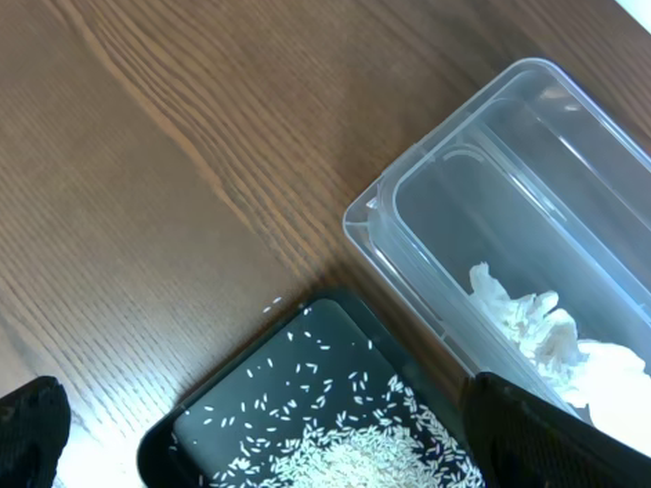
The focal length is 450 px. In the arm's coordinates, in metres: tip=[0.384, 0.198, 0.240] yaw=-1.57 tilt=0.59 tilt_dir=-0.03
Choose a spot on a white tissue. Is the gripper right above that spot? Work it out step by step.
White tissue: at (592, 369)
Going straight down, the gripper lands at: (253, 326)
Gap right in the image ≈ 0.227 m
Gap up in the image ≈ -0.025 m
Image right, in the arm's axes = (cos(yaw), sin(yaw)) = (cos(-1.57), sin(-1.57)) = (0.001, -1.000)
Image up, in the arm's axes = (-sin(yaw), cos(yaw)) = (1.000, 0.001)
Move = gap right × image right + gap up × image up = 0.227 × (0.001, -1.000) + (-0.025) × (1.000, 0.001) = (-0.025, -0.227) m
Target = tip + move = (0.384, 0.198) + (-0.025, -0.227) = (0.359, -0.029) m
Length of the move = √((-0.025)² + (-0.227)²) = 0.228 m
Lined up (within 0.02 m)? 0.228 ≥ 0.02, so no
